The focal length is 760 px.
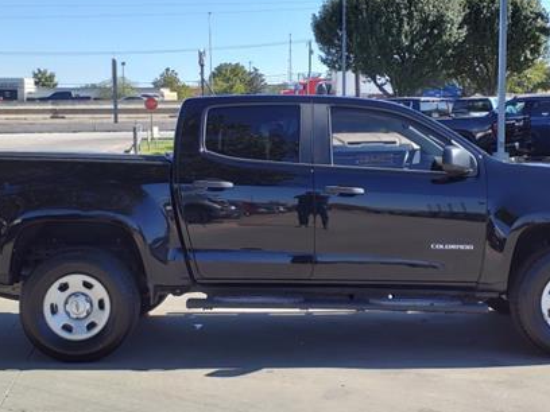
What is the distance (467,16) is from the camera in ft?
130

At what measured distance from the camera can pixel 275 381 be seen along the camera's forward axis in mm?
5111

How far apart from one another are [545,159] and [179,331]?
1563 centimetres

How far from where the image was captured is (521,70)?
131 feet

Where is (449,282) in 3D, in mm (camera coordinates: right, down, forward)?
(1258, 548, 5453)

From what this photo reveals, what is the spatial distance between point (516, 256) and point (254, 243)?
1925 mm

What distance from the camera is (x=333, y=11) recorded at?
42.9 metres

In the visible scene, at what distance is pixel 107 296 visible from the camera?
17.9 feet

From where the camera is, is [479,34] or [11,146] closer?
[11,146]

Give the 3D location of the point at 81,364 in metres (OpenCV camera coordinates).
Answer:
(-1.39, 1.14, 5.52)

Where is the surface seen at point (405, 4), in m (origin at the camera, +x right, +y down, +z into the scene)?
(6.68, -10.35, 38.53)

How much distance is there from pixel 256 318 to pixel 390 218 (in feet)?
6.43

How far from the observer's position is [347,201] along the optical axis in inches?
210

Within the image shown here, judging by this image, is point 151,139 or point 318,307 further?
point 151,139

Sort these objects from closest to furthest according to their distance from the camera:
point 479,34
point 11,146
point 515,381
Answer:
point 515,381
point 11,146
point 479,34

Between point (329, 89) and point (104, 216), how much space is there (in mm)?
52401

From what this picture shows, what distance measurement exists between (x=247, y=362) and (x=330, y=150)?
1.66m

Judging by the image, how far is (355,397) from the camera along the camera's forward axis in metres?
4.79

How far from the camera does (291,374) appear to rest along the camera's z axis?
5237 mm

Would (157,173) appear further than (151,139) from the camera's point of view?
No

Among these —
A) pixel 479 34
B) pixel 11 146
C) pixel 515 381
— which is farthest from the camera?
pixel 479 34

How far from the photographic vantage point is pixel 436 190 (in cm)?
534

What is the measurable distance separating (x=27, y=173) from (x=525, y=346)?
3932 millimetres
